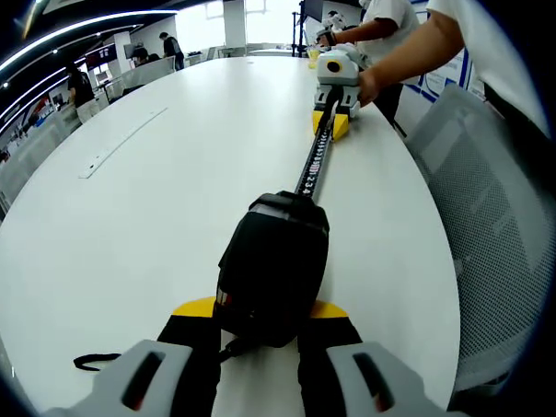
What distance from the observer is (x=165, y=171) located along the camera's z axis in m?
0.231

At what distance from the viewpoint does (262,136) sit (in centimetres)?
29.1

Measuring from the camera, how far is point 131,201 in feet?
0.636

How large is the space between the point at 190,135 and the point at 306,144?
0.650 feet

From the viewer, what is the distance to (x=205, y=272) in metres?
0.148

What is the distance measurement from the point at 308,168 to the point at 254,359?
0.202 metres

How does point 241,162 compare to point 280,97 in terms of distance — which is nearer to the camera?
point 241,162

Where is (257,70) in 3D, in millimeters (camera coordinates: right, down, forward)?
(-88, -647, 739)

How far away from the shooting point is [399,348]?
10.5 centimetres

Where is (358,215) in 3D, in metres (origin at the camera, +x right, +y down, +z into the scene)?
(0.086, 0.008, 0.194)

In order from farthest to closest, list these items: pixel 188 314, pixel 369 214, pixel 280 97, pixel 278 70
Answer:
1. pixel 278 70
2. pixel 280 97
3. pixel 369 214
4. pixel 188 314

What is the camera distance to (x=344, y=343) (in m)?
0.066

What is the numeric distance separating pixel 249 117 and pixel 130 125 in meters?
0.323

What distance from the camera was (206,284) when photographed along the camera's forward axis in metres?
0.140

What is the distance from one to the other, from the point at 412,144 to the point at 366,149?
152mm

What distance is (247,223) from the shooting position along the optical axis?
76 millimetres

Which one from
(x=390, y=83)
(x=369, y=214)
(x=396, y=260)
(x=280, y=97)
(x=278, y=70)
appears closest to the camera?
(x=396, y=260)

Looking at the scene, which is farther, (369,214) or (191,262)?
(369,214)

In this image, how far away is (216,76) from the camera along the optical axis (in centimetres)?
65.4

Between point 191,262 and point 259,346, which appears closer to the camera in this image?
point 259,346

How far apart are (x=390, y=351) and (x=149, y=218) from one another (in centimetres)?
26.5

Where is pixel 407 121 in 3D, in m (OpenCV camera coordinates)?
(1.504, -0.996, 1.713)

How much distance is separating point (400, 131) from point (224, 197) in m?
2.434
